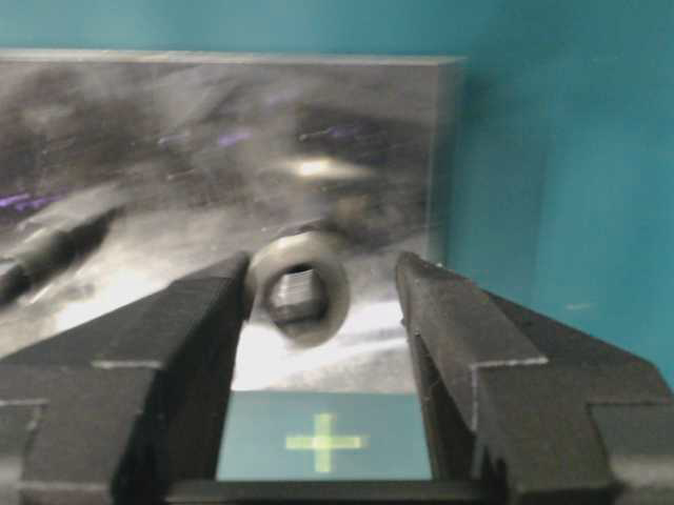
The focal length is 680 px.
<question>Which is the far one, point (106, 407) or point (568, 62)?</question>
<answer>point (568, 62)</answer>
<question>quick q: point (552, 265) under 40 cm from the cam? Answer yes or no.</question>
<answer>yes</answer>
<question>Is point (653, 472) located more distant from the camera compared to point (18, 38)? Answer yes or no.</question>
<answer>no</answer>
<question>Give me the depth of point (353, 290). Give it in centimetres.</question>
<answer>20.0 cm</answer>
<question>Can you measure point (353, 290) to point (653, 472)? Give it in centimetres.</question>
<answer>13.3 cm</answer>
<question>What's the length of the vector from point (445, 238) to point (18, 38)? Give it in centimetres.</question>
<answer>14.3 cm</answer>
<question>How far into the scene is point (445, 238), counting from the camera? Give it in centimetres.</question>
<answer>21.9 cm</answer>
